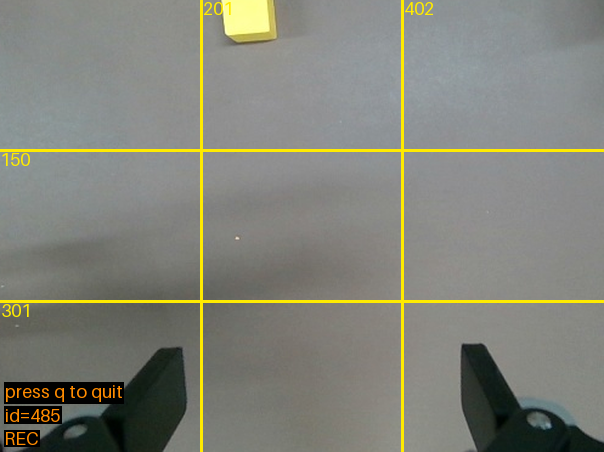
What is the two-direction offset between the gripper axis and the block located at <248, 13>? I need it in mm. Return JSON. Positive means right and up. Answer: {"right_mm": -99, "up_mm": 200}
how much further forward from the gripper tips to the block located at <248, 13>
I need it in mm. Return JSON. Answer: {"value_mm": 366}
